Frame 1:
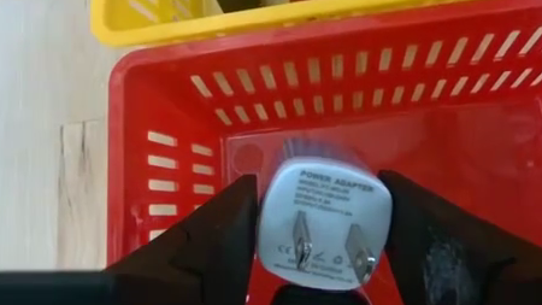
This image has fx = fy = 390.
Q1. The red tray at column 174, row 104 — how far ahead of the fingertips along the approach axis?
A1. 0.8 inches

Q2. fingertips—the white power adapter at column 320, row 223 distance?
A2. 0.6 inches

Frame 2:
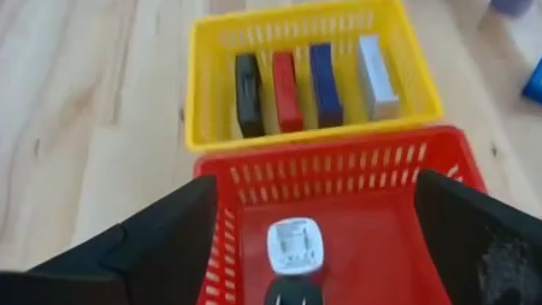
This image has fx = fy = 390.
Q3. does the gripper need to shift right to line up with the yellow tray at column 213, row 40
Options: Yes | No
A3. No

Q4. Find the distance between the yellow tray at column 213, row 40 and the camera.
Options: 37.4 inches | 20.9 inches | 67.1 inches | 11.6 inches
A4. 11.6 inches

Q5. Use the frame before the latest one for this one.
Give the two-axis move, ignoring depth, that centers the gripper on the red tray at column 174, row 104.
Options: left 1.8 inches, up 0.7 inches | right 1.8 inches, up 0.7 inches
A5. left 1.8 inches, up 0.7 inches

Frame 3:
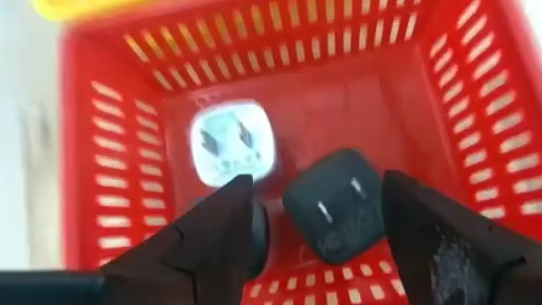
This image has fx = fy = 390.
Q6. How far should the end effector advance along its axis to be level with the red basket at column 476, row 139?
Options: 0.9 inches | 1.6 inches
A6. 1.6 inches

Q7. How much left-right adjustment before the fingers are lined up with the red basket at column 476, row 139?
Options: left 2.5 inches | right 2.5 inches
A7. right 2.5 inches

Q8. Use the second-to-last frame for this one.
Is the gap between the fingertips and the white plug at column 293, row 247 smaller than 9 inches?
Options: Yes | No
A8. Yes

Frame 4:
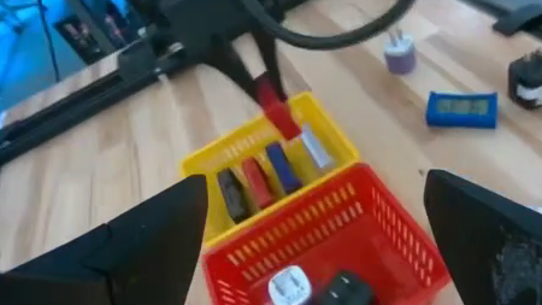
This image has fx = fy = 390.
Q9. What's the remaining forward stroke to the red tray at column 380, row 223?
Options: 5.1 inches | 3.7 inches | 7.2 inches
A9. 7.2 inches

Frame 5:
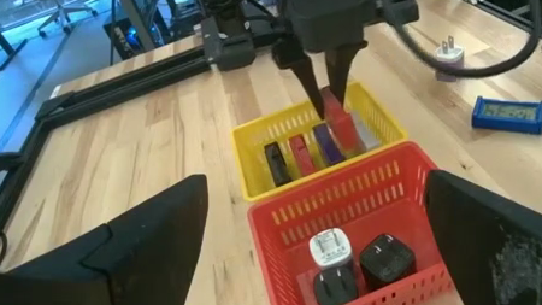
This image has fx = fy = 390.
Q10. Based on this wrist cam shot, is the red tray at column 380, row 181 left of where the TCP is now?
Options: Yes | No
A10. No

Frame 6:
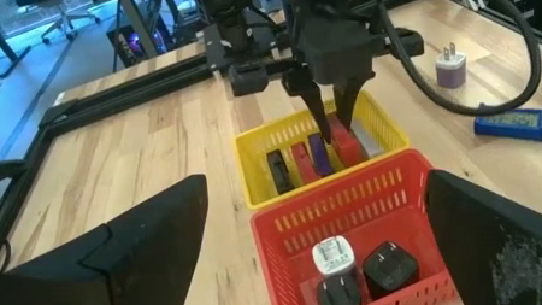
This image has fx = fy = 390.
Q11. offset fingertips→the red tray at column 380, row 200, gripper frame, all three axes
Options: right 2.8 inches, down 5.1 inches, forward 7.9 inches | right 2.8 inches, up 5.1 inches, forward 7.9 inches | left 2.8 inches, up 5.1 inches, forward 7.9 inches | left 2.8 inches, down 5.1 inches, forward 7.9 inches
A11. right 2.8 inches, down 5.1 inches, forward 7.9 inches

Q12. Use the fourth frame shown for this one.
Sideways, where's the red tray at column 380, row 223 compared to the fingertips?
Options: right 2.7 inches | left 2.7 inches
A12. right 2.7 inches

